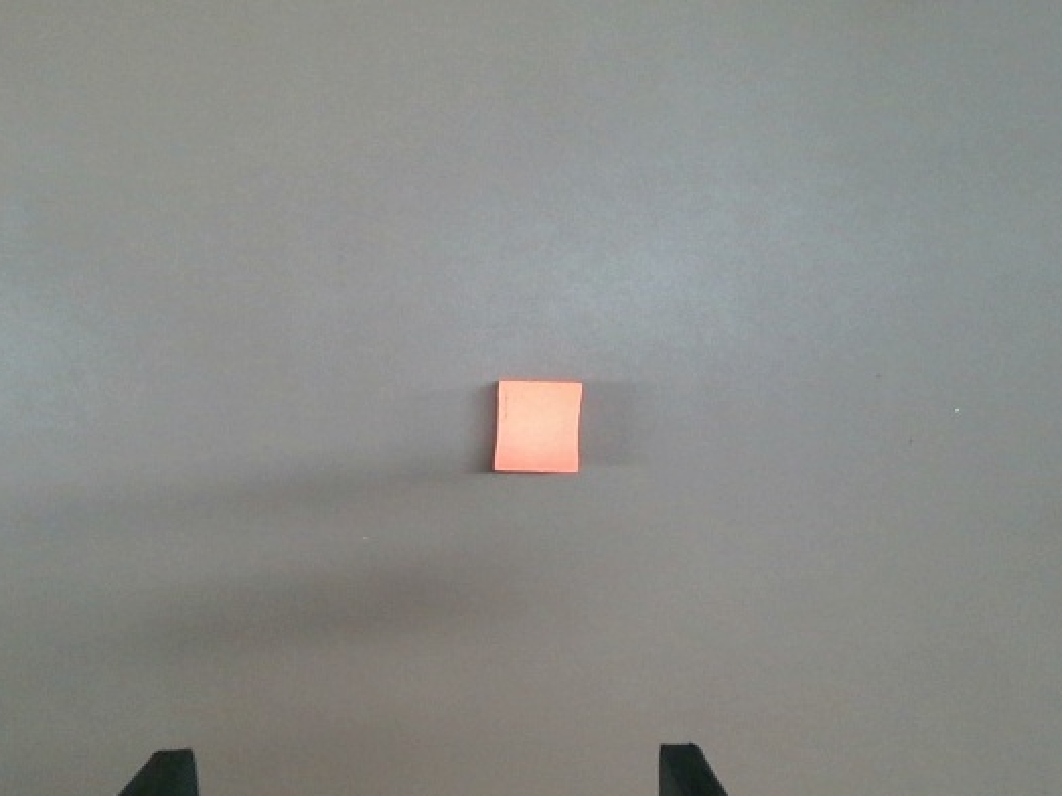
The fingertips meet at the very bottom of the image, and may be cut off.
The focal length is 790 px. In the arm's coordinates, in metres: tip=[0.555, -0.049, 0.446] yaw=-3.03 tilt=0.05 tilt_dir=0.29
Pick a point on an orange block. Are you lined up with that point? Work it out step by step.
Orange block: pixel (538, 430)
Where the gripper would land: (493, 476)
Error right in the picture ≈ 0.034 m
Error up in the picture ≈ 0.040 m
Picture right, in the arm's axes = (cos(yaw), sin(yaw)) = (cos(-3.03), sin(-3.03)) = (-0.994, -0.111)
Picture up, in the arm's axes = (-sin(yaw), cos(yaw)) = (0.111, -0.994)
Move = error right · picture right + error up · picture up = 0.034 · (-0.994, -0.111) + 0.040 · (0.111, -0.994) = (-0.029, -0.044) m
Goal = tip + move = (0.555, -0.049) + (-0.029, -0.044) = (0.526, -0.093) m
Distance to move = √((-0.029)² + (-0.044)²) = 0.053 m
Lined up (within 0.02 m)? 0.053 ≥ 0.02, so no
